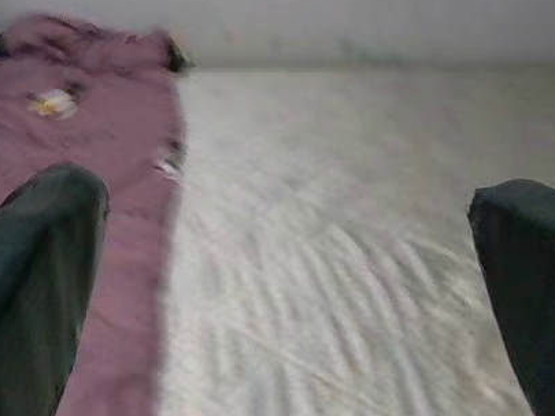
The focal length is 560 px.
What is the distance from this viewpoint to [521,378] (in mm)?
93

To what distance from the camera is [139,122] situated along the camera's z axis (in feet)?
3.296

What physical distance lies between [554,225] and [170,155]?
2.861ft

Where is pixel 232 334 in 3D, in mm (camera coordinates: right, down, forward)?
(-52, 142, 634)

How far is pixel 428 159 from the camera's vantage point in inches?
39.88

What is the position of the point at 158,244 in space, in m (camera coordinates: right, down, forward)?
(-0.156, 0.047, 0.723)

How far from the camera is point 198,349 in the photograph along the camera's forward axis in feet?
2.007

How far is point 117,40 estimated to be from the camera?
4.076ft

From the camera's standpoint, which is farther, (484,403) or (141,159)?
(141,159)

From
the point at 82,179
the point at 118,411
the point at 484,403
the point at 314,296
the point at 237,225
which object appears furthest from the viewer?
the point at 237,225

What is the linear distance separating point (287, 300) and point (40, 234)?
625 millimetres

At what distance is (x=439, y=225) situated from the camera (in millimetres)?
837

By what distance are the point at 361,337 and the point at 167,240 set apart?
0.940ft

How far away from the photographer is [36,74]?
1133 millimetres

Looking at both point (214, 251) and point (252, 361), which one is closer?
point (252, 361)

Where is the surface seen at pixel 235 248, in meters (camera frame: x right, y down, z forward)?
(-0.059, 0.055, 0.762)

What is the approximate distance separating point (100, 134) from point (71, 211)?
0.930 metres

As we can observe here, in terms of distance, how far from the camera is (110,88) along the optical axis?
111.9 centimetres

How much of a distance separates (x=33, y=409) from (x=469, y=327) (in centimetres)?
65.4

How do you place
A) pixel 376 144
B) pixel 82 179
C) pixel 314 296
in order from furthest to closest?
pixel 376 144 > pixel 314 296 > pixel 82 179

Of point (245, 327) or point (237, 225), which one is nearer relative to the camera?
point (245, 327)

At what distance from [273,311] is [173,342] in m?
0.123

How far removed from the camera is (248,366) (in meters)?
0.599
